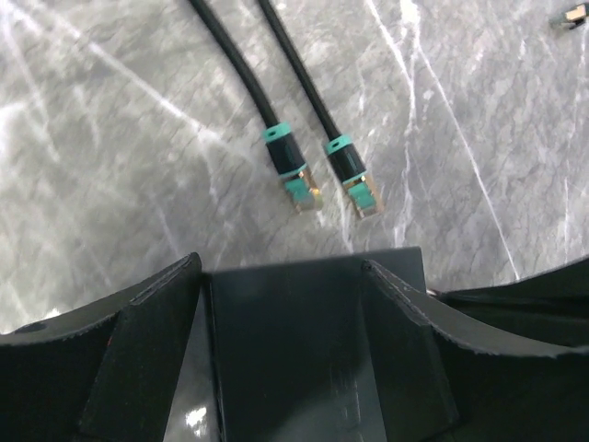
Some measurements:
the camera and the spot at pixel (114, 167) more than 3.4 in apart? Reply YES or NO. YES
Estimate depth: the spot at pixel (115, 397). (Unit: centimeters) 8.2
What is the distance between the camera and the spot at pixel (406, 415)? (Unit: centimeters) 9.0
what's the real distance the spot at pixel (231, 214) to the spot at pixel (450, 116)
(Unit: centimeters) 15.2
